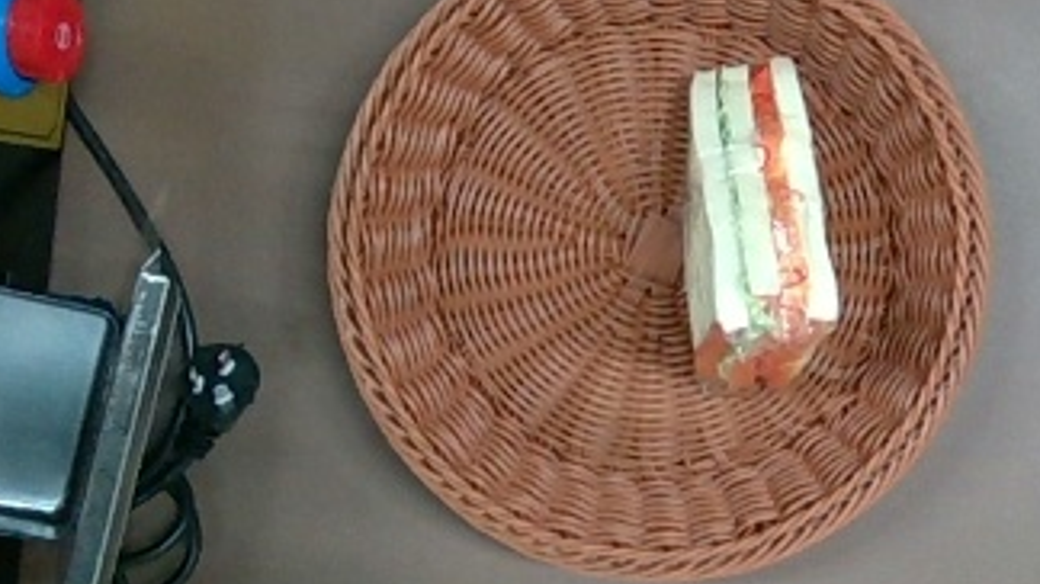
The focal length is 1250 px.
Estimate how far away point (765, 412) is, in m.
0.595
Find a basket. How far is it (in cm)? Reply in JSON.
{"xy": [476, 251], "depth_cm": 58.8}
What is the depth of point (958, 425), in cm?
61.1
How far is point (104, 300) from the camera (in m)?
0.599
